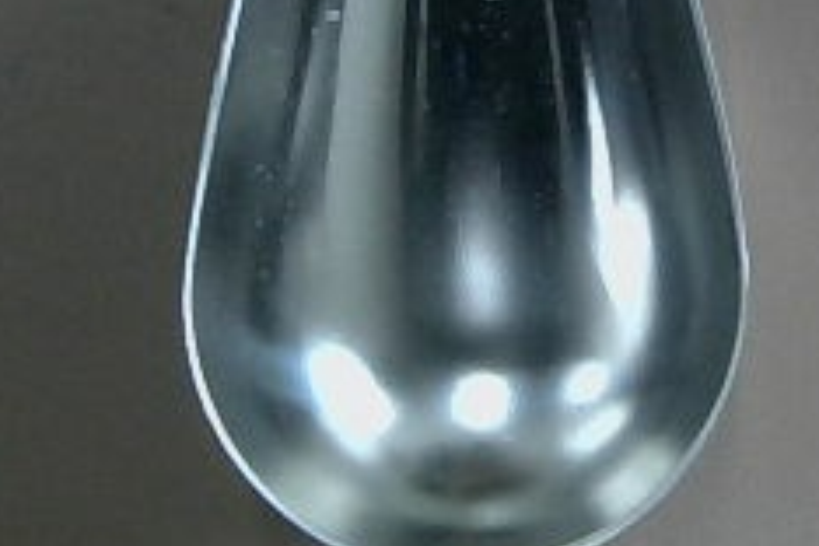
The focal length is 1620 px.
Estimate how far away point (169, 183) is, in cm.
31.8
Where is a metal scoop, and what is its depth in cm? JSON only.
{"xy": [470, 260], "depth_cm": 28.0}
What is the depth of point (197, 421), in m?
0.322
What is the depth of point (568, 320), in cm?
28.1
